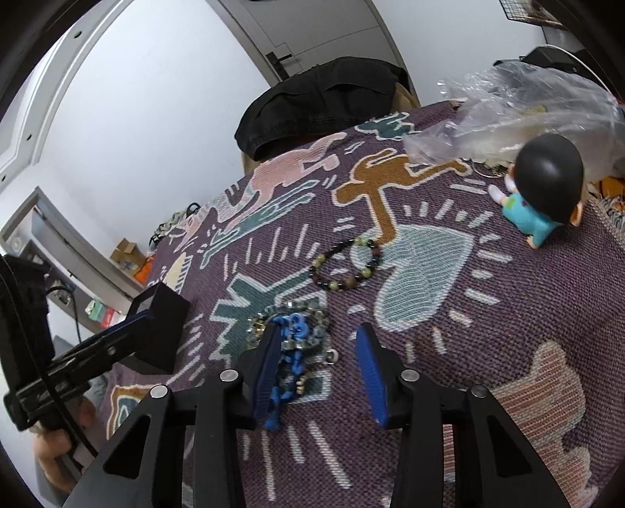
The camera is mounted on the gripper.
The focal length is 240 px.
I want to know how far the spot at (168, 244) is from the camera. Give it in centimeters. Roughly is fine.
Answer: About 54 cm.
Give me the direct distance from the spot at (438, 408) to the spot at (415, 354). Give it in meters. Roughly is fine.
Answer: It's about 0.09 m.
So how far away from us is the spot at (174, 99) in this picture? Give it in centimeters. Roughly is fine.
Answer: About 116 cm from the camera.
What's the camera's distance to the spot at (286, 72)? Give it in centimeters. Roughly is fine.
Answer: Somewhere near 115 cm.
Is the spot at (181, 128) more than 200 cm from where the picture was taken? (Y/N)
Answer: N
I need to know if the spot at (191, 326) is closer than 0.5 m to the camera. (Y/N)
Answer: Y
